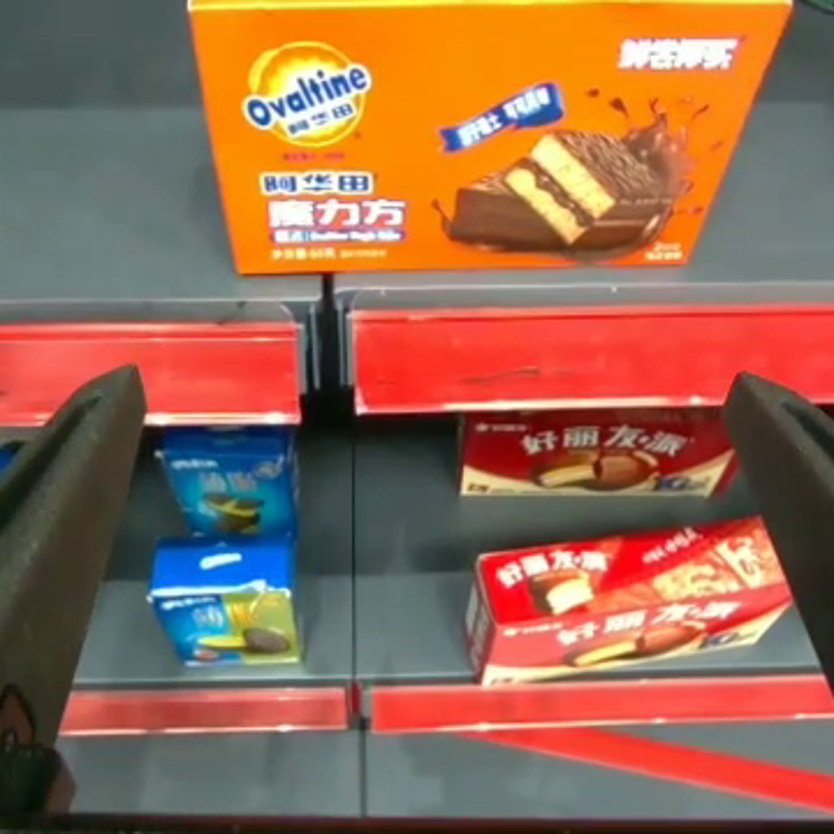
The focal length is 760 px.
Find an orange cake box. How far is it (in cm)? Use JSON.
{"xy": [494, 128], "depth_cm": 25.5}
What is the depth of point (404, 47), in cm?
23.4
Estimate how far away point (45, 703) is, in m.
0.086
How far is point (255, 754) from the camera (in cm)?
67.1
